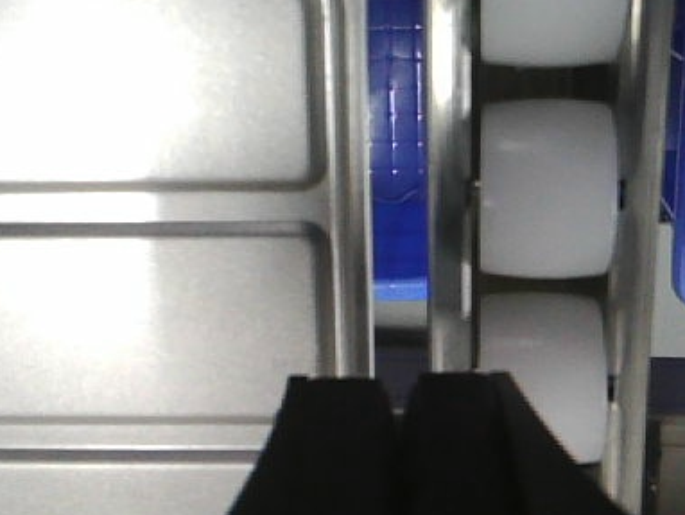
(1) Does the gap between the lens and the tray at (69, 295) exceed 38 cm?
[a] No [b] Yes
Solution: a
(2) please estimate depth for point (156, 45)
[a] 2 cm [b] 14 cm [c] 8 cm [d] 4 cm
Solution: b
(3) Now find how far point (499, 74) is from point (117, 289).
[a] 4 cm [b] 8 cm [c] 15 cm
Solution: b
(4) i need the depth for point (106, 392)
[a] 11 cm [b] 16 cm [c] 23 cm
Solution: b
